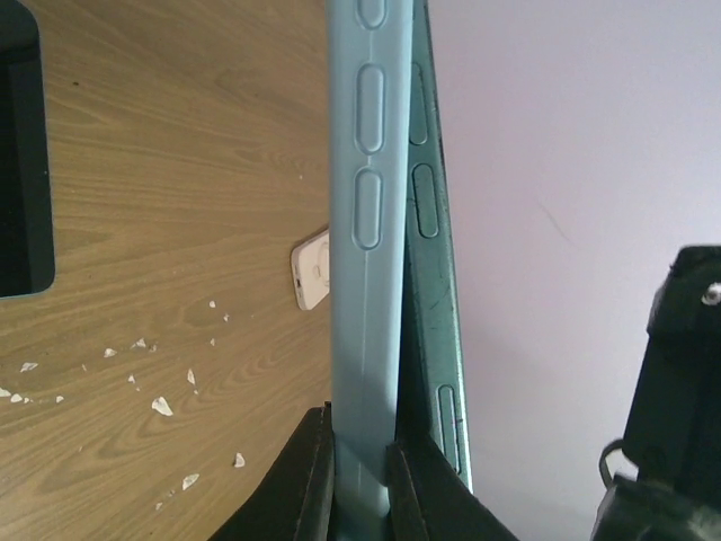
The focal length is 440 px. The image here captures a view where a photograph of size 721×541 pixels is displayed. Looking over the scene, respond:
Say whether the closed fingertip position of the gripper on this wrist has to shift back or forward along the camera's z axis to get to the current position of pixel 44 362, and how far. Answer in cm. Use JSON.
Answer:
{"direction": "forward", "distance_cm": 13.9}

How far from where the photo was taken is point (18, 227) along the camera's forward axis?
216 millimetres

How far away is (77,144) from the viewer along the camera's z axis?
0.26 meters

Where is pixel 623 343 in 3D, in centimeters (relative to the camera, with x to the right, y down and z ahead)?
(39.1, 10.0, 64.7)

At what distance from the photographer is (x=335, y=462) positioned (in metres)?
0.08

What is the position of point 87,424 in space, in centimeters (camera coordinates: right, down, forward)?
(-16.0, 8.8, 25.8)

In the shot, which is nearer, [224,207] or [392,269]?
[392,269]

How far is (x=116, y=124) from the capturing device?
28.1cm

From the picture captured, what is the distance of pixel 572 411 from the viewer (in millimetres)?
683

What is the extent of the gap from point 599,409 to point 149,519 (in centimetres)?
63.3

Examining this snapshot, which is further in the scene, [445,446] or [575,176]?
[575,176]

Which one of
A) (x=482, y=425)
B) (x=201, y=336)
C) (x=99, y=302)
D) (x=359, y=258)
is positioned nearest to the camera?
(x=359, y=258)

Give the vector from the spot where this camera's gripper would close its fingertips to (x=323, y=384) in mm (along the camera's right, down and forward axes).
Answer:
(-47, 112, 495)

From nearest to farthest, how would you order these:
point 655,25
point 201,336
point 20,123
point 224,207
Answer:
point 20,123, point 201,336, point 224,207, point 655,25

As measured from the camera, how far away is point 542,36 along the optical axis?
0.63 meters

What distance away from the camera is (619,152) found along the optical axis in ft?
2.03

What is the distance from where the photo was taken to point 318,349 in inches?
22.53

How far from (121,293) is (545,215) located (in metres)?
0.58

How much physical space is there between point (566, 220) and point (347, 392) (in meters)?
0.66

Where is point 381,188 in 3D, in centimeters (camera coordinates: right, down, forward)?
(0.3, -1.2, 6.4)

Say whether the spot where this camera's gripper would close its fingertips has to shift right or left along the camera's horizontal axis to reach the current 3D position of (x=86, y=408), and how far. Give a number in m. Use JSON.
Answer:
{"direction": "left", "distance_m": 0.161}

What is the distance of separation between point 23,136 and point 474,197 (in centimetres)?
58.6

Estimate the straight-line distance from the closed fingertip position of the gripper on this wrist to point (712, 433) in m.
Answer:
0.14

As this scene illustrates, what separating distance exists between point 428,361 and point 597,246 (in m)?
0.66

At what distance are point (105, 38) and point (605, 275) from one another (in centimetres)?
65.6

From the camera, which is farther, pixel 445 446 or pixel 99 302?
pixel 99 302

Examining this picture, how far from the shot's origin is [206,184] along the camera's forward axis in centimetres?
36.7
